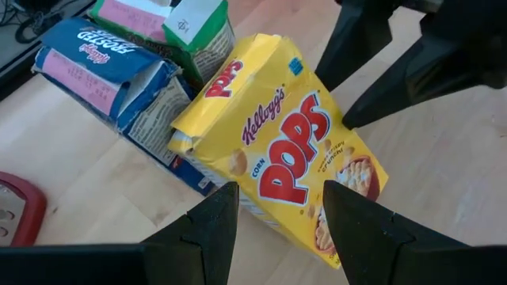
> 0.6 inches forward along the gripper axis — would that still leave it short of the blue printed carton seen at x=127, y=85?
Yes
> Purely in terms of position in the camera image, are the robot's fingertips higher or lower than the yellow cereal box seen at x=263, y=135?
Lower
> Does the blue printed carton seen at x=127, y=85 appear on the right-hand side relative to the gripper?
No
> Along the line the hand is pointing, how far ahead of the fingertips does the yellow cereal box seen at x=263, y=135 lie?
2.2 centimetres
